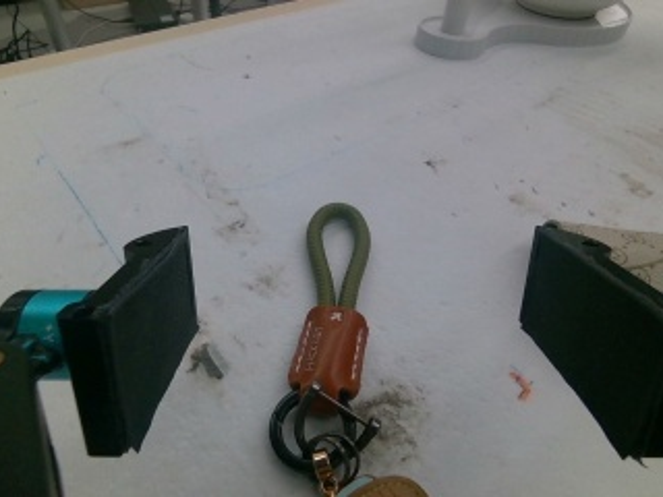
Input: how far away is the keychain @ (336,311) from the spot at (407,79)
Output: 23.3 cm
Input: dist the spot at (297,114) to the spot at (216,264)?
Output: 13.6 cm
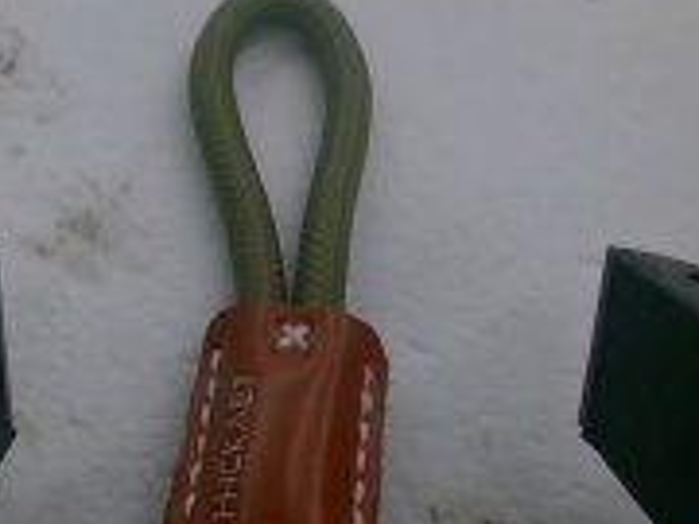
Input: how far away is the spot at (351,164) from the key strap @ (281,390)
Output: 4.4 cm
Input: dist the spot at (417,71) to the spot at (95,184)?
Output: 5.9 cm
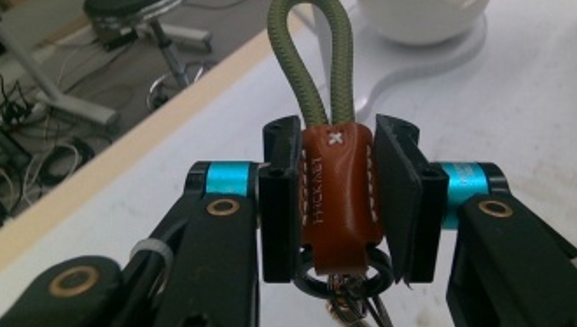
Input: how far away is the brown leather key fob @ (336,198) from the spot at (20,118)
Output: 193.1 cm
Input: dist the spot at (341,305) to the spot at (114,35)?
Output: 218.3 cm
